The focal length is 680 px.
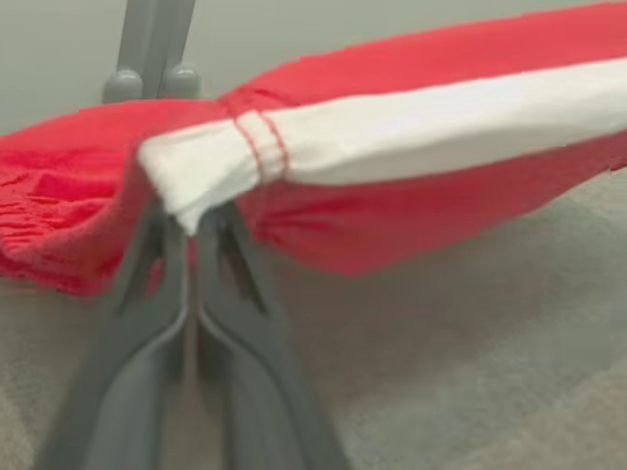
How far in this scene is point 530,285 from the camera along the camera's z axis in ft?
1.103

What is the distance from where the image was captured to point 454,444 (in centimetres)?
24.5

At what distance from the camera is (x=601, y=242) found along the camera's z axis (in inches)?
15.47

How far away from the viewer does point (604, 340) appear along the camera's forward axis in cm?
32.0

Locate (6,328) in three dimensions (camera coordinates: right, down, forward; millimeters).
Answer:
(-102, 32, 214)

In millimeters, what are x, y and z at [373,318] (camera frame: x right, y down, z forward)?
(22, 33, 281)

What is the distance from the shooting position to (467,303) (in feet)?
1.014

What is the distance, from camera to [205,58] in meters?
0.687

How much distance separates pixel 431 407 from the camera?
255 mm

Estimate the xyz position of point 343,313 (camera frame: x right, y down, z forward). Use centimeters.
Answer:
(1.1, 3.0, 27.7)

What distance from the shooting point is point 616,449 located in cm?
27.0

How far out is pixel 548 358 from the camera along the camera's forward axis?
298 mm
